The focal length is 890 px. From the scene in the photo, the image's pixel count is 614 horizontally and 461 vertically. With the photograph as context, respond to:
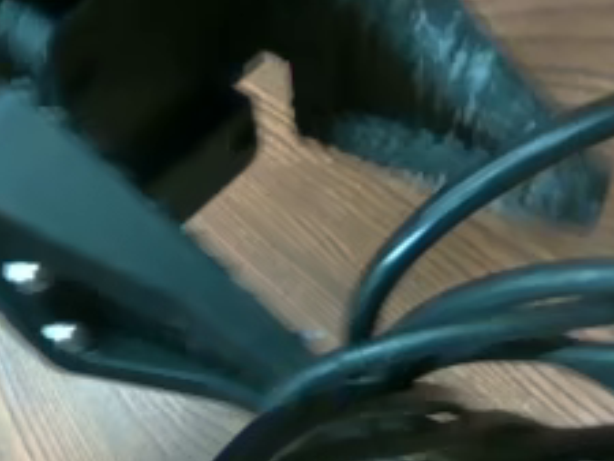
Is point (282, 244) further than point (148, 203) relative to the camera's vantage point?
Yes

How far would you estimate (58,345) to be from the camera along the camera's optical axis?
0.533 ft

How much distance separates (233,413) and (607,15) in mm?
303

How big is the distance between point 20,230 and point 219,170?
0.071m

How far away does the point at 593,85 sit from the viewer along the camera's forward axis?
0.428 meters

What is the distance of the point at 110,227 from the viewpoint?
13.2 cm

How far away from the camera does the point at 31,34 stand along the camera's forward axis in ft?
0.480

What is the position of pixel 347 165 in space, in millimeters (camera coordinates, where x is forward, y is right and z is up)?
(526, 22, 37)

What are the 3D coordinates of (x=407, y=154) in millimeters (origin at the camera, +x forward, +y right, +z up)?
(180, 19, 15)

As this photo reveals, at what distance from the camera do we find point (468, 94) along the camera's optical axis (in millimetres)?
159

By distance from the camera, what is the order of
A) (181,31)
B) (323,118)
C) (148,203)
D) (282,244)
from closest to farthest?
(148,203)
(181,31)
(323,118)
(282,244)

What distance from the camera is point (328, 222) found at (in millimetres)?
528

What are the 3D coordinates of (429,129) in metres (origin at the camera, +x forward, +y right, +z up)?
(0.171, 0.022, 0.019)

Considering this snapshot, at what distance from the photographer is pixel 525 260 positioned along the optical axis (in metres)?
0.430

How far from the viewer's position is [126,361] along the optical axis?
158 millimetres

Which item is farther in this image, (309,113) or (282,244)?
(282,244)

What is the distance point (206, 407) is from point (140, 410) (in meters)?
0.073

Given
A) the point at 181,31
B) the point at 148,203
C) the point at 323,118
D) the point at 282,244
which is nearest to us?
the point at 148,203

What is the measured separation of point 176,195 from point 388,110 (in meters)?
0.048

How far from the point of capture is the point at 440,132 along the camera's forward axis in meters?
0.169

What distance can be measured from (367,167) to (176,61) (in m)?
0.346

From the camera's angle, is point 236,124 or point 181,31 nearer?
point 181,31

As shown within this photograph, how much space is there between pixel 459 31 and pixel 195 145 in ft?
0.201
